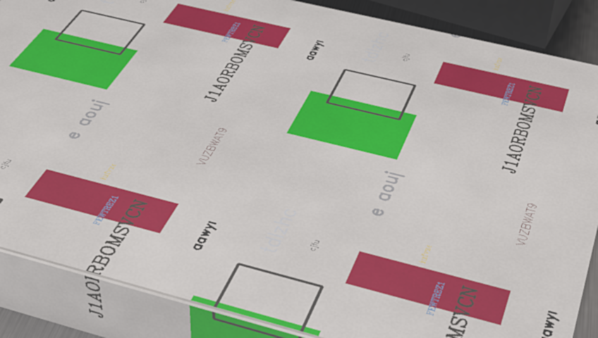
The spot at pixel <59, 109> — depth (inches)? Answer in JSON. Answer: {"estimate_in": 15.9}
Checking: how far is the spot at pixel <184, 139> from my camera right now (inches)? Answer in JSON. Answer: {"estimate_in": 15.5}
Tell me how far into the scene the spot at pixel <19, 148> sits, measured from the camera. (Unit: inches) Answer in JSON. Answer: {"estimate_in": 15.2}
How far is the spot at pixel <29, 258> away from the spot at pixel <184, 139> (inches)? Answer in JSON. Answer: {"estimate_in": 2.7}
Tell me the depth offset from the spot at pixel <29, 258> to the spot at pixel <127, 14>. (Unit: inches) Answer in JSON. Answer: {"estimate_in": 3.9}
Camera-to-spot at pixel <343, 251> range (inches)? Answer in JSON. Answer: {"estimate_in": 14.0}
Along the viewing direction, how far away is the spot at pixel <102, 115> (inches)? Answer in JSON. Answer: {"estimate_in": 15.8}
